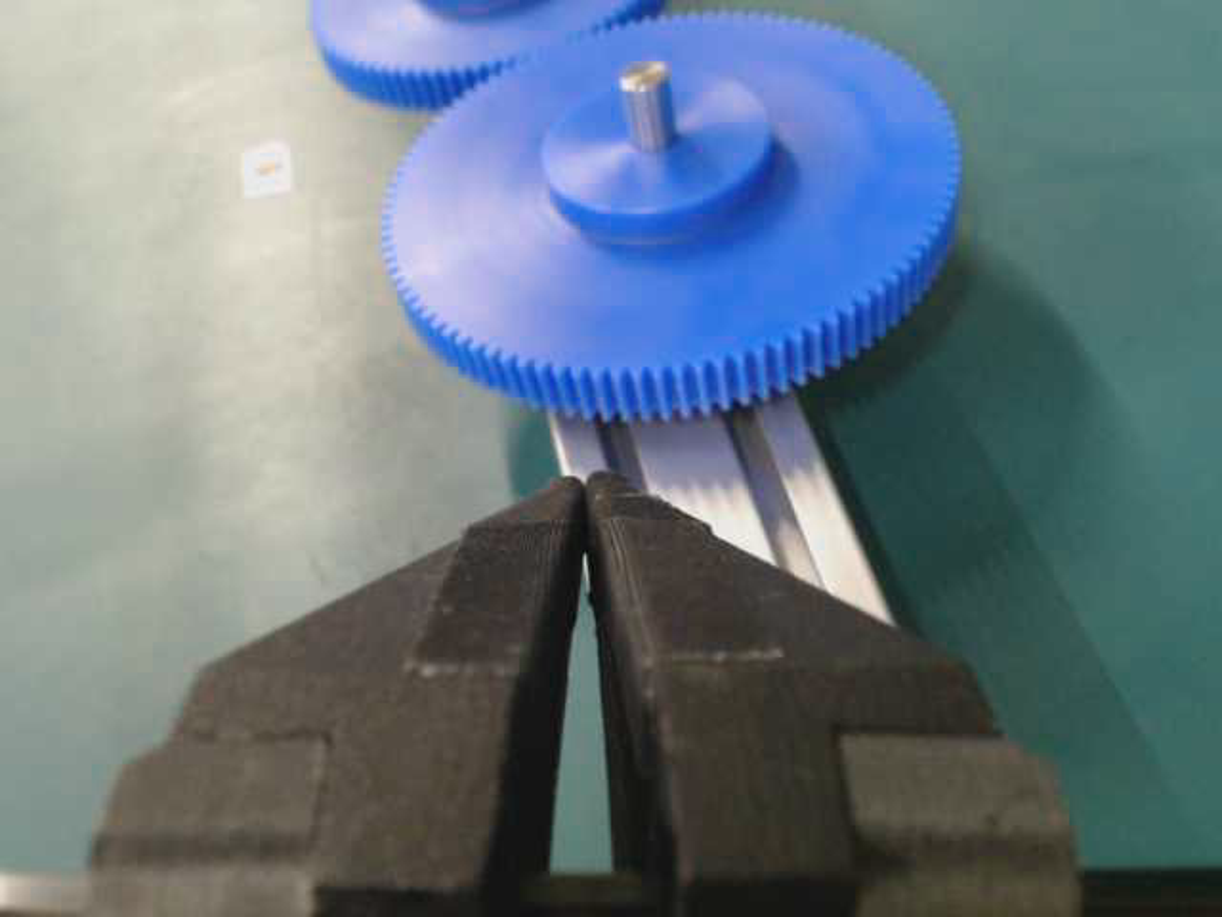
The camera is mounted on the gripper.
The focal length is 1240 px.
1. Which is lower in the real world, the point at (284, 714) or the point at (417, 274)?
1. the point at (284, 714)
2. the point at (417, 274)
2.
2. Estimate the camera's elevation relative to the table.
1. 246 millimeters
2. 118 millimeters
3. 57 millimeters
1.
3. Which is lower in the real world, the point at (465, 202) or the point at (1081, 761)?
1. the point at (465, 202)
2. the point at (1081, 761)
2.
